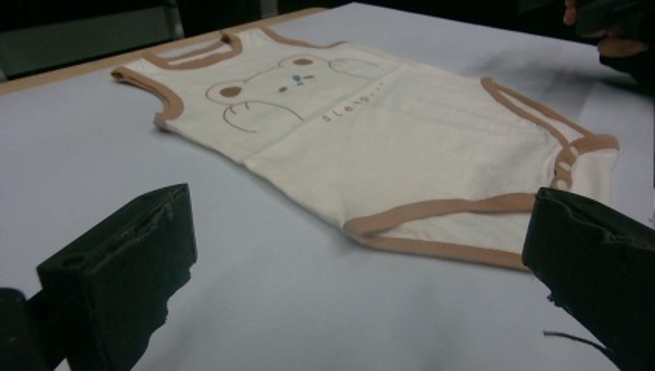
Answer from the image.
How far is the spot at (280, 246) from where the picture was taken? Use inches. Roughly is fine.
7 in
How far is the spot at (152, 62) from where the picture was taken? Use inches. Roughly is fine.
15 in
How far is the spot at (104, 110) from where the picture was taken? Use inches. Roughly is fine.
12 in
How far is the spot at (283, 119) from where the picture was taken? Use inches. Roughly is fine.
11 in
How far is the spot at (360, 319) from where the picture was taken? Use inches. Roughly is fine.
6 in
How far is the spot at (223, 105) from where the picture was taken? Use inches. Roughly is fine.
12 in
